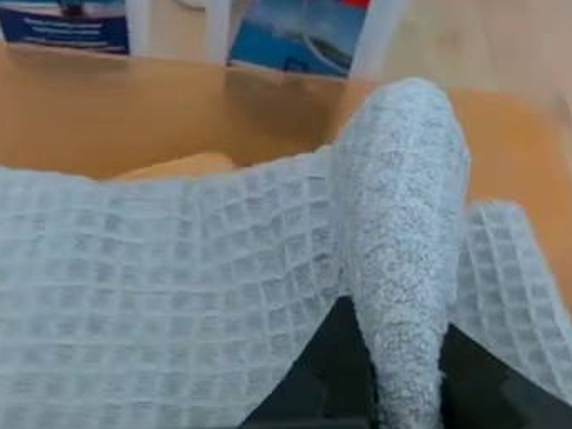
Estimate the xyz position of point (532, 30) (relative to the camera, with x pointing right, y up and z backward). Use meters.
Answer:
(0.173, 0.129, -0.365)

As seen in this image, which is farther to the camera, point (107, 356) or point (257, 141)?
point (257, 141)

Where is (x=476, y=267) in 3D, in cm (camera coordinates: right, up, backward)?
(5.3, -1.5, -14.6)

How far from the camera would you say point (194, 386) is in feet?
0.412

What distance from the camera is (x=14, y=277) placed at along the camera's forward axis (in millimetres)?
141

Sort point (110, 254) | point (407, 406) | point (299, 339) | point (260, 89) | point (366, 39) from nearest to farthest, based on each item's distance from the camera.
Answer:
point (407, 406) < point (299, 339) < point (110, 254) < point (366, 39) < point (260, 89)

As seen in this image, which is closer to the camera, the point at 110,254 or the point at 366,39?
the point at 110,254

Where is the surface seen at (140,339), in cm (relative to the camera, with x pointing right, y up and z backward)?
(-3.5, -3.0, -13.3)

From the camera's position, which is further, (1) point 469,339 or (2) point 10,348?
(2) point 10,348

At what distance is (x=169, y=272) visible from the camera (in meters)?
0.143

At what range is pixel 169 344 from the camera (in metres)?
0.132

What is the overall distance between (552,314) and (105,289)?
11.6cm

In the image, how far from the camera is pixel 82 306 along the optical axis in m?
0.138

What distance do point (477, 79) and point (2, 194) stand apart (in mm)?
271

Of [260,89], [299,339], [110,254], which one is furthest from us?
[260,89]

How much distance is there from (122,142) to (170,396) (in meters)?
0.132

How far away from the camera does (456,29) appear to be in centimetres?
34.9

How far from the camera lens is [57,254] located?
145 millimetres

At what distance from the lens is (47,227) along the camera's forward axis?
0.149m

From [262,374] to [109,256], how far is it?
53 millimetres

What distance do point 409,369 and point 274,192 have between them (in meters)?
0.075

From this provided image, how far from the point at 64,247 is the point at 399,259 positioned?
96mm

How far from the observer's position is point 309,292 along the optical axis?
12.5cm
